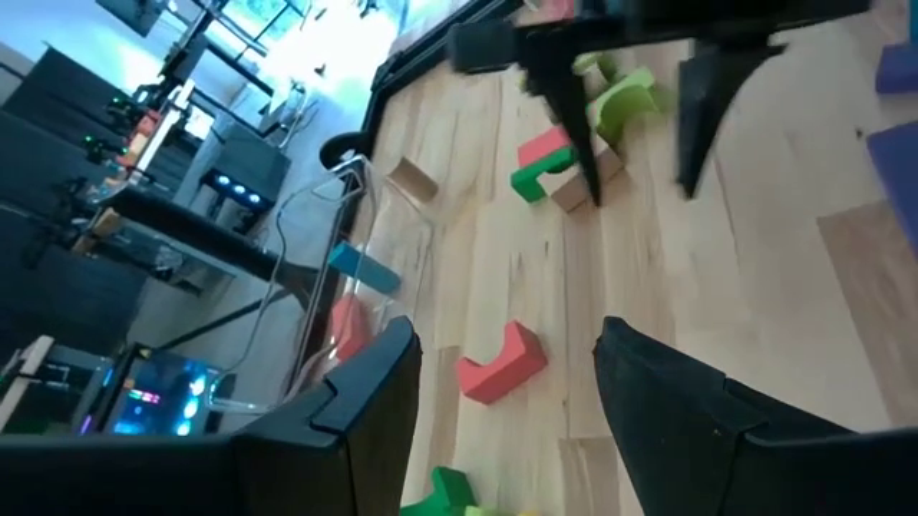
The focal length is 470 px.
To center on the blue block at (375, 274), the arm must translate left.
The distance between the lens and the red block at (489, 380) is 0.335 meters.
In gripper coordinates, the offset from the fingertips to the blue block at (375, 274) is 0.105 meters left, 0.125 meters down and 0.362 meters forward.
